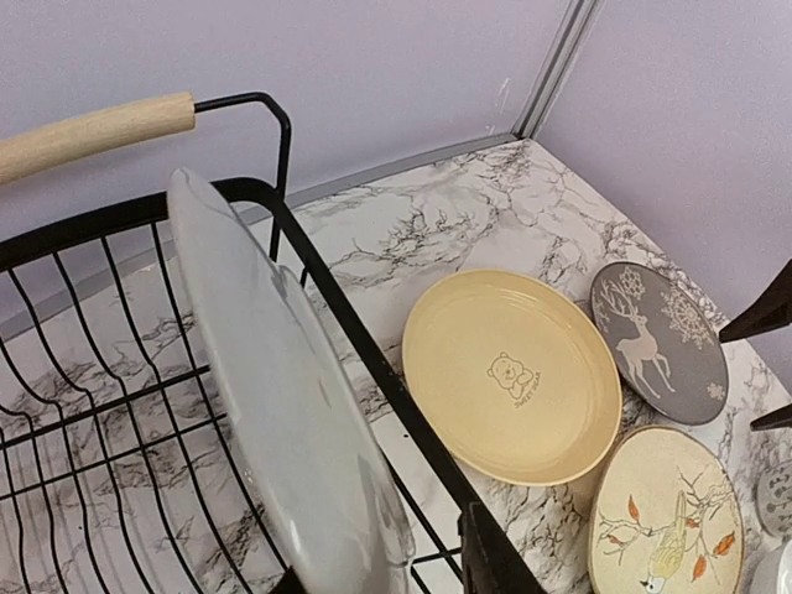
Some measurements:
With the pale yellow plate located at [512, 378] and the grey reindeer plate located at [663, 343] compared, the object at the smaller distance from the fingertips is the pale yellow plate.
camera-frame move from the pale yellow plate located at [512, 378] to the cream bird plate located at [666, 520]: 134 mm to the right, 124 mm down and 62 mm back
